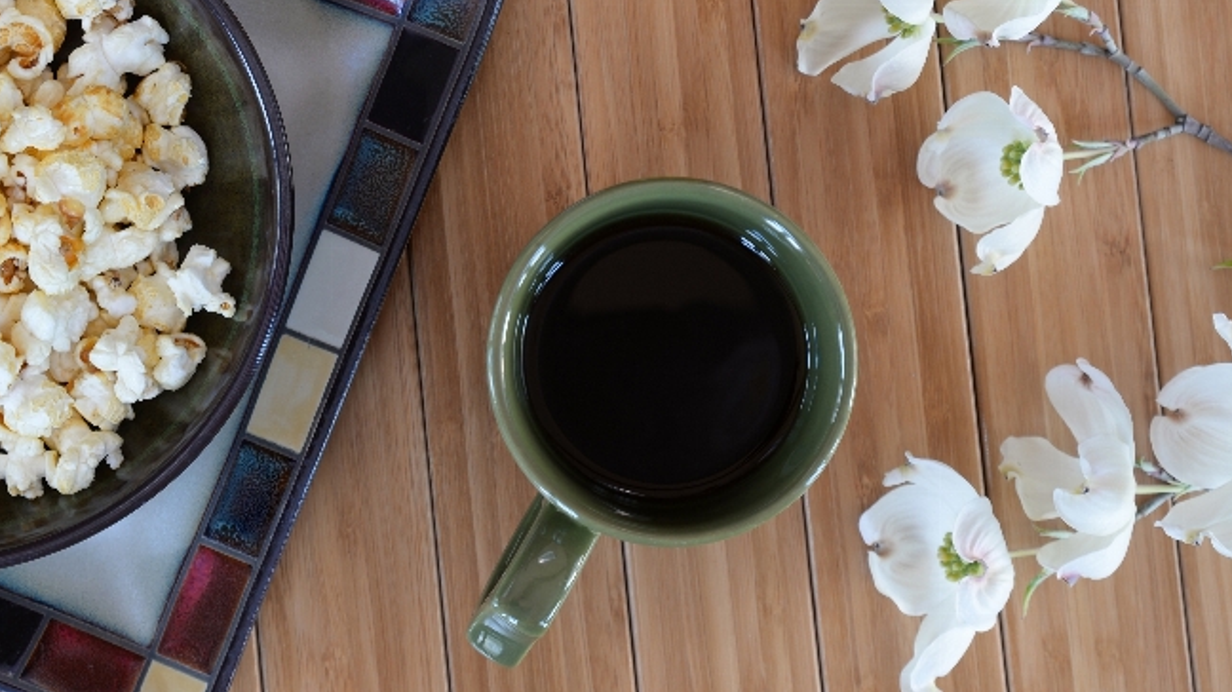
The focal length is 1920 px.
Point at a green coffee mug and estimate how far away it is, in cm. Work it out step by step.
Location: (603, 502)
Opposite edges: (481, 651), (786, 217)
Size in the image = sqrt((786 - 481)**2 + (651 - 217)**2) = 530 px
True size ~ 12.6 cm
Depth = focal length * true size / size in the image = 1920 * 12.6 / 530 = 45.6 cm
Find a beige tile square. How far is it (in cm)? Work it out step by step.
Location: (291, 392)
Opposite edges: (272, 442), (310, 345)
Size in the image = sqrt((310 - 272)**2 + (442 - 345)**2) = 104 px
True size ~ 2.6 cm
Depth = focal length * true size / size in the image = 1920 * 2.6 / 104 = 48.0 cm
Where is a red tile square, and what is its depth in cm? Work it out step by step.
Location: (206, 609)
Opposite edges: (185, 662), (227, 556)
Size in the image = sqrt((227 - 185)**2 + (662 - 556)**2) = 114 px
True size ~ 2.9 cm
Depth = focal length * true size / size in the image = 1920 * 2.9 / 114 = 48.8 cm
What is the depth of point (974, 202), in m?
0.482
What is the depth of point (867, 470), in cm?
51.5
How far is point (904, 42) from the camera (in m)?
0.477
